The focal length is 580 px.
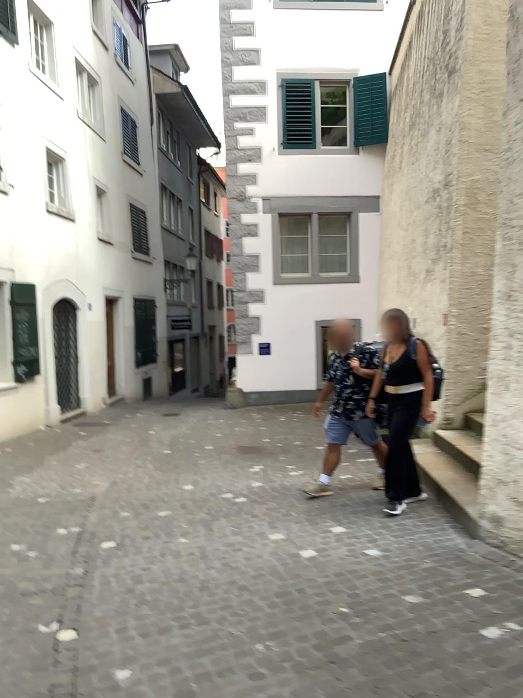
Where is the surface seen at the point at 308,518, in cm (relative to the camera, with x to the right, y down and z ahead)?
(39, 145, 477)

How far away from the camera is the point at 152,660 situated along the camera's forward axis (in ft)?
9.49

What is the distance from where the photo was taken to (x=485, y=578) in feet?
10.7

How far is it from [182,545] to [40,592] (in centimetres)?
107

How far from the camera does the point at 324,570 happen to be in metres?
3.66

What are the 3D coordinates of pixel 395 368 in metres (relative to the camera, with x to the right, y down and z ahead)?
(1.10, 0.22, 4.74)

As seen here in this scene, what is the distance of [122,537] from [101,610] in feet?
4.64

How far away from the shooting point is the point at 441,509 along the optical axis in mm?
4477

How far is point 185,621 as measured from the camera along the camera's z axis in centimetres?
324

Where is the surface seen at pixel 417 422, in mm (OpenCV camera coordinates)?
(1258, 653, 4680)

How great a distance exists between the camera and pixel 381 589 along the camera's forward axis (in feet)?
10.8

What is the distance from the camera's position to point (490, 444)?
12.7 ft

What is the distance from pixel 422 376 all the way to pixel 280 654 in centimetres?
256

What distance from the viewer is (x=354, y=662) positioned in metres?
2.61

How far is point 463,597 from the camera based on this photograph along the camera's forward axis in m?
3.06
